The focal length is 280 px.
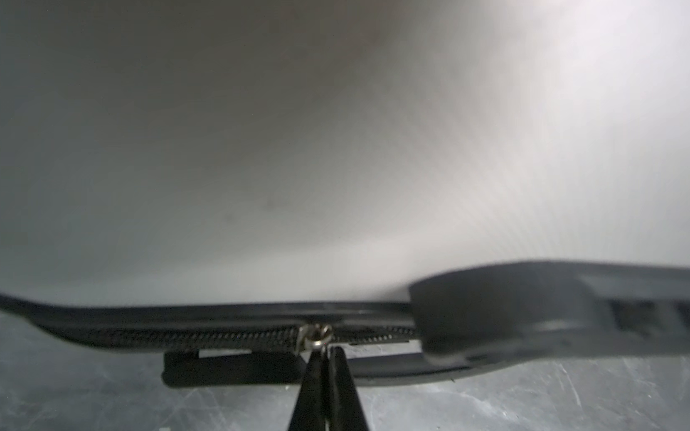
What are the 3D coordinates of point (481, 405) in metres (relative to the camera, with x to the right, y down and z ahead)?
(0.098, 0.128, 0.209)

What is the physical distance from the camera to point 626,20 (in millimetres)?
39

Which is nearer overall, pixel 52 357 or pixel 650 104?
pixel 650 104

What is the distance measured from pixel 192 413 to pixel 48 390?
79mm

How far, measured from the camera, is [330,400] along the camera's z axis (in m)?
0.072

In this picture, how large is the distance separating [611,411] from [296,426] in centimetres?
29.7

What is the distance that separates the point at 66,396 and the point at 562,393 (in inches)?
13.31

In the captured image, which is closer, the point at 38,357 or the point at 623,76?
the point at 623,76

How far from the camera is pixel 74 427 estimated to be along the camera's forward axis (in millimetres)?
150

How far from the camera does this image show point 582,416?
22.6 cm

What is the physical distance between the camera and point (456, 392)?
208 millimetres

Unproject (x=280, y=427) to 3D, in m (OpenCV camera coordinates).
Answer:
(-0.040, 0.120, 0.172)

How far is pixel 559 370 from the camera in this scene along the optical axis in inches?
9.33

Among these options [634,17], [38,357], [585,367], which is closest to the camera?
[634,17]

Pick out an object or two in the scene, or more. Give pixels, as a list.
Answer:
- toothed black zipper band (206,336)
- silver slider (314,336)

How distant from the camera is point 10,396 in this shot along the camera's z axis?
14.7 cm

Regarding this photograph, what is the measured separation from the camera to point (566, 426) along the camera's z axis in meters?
0.220

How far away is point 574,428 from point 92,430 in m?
0.322
